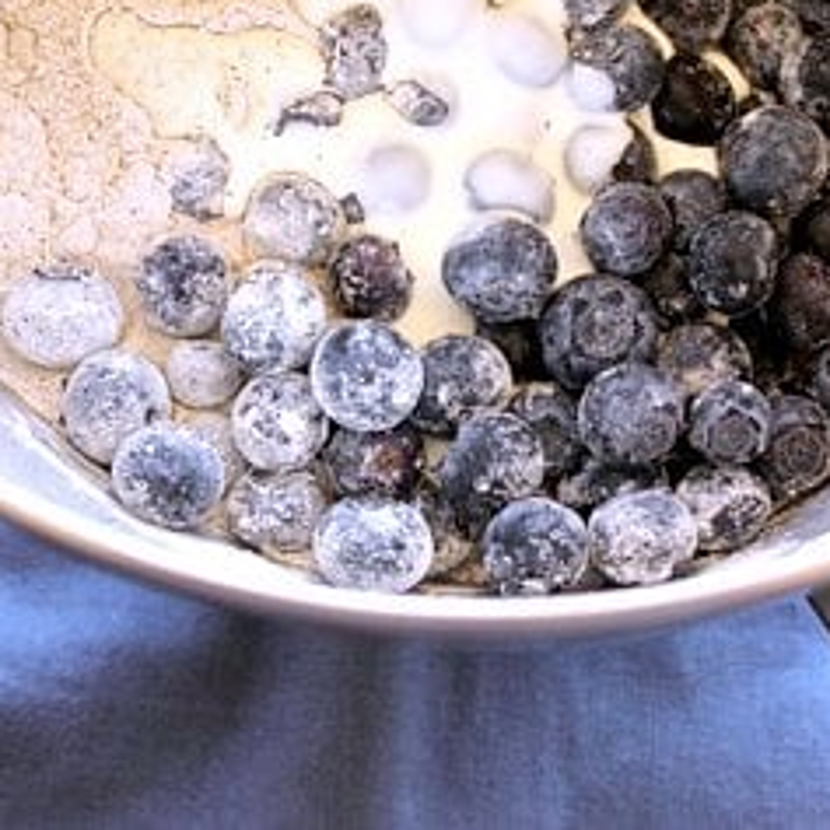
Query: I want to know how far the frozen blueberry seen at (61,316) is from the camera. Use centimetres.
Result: 41.7
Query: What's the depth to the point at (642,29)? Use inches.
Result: 17.0
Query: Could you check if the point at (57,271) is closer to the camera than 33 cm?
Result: nope
